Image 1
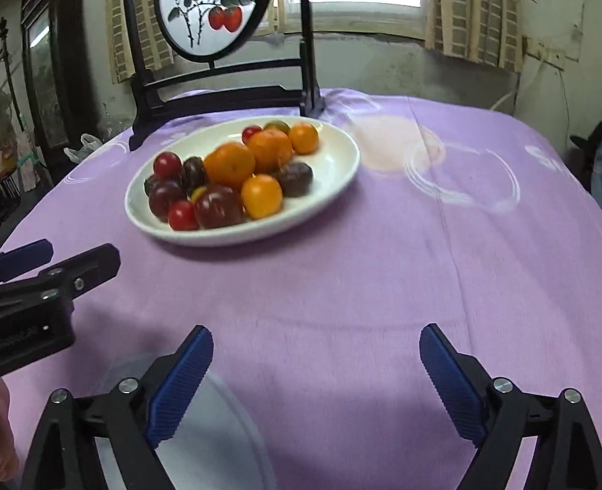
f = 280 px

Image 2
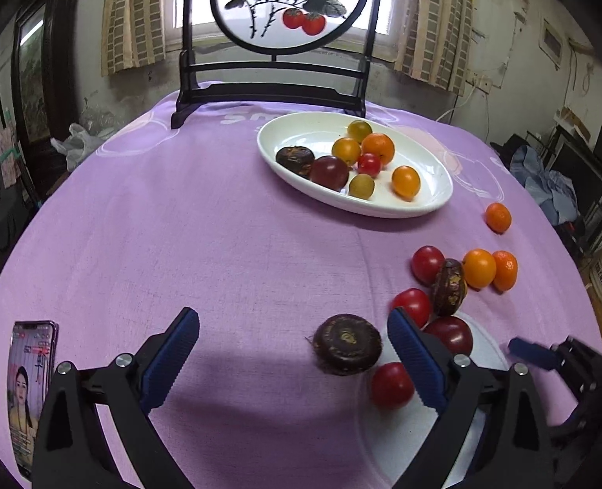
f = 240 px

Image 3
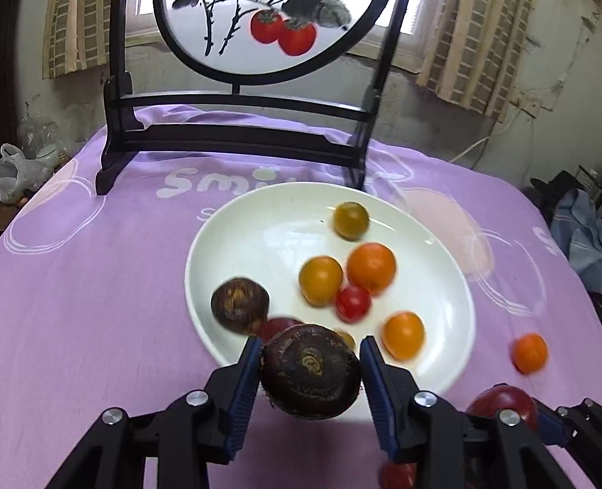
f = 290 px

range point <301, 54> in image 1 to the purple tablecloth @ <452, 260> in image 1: 0.348 m
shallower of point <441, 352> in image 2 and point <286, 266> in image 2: point <441, 352> in image 2
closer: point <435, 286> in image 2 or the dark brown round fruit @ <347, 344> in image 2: the dark brown round fruit @ <347, 344> in image 2
